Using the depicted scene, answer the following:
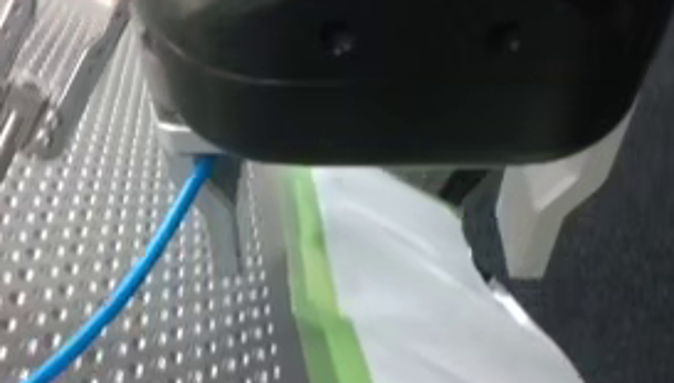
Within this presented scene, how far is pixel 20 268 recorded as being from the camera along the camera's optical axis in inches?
14.31

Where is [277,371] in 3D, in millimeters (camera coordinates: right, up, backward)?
(-33, -101, -416)

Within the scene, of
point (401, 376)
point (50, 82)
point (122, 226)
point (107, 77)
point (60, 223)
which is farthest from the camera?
point (107, 77)

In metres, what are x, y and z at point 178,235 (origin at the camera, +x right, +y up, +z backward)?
(-0.103, -0.029, -0.484)

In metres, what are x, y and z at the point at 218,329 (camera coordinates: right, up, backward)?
(-0.066, -0.077, -0.416)

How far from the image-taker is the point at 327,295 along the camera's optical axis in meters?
0.53

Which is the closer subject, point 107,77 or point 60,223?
point 60,223

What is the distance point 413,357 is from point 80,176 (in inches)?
10.26

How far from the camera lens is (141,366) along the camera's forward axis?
0.35 meters

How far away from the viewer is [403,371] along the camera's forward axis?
1.659 ft

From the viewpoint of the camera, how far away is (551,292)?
0.84 m

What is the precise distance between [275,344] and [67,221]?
0.454 feet

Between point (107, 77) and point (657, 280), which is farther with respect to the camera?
point (657, 280)

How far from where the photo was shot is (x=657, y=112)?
81.1cm

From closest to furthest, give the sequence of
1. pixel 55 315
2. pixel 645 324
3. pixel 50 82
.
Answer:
pixel 55 315
pixel 50 82
pixel 645 324

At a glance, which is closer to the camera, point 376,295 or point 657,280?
point 376,295

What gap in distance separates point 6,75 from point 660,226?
68.4 centimetres

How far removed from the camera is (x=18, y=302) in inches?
13.61

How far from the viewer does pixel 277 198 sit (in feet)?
2.10

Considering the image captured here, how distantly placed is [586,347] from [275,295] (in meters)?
0.42

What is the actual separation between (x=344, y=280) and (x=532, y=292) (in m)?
0.36

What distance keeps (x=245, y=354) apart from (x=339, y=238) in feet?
0.83

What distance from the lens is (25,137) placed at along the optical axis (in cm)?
23.9
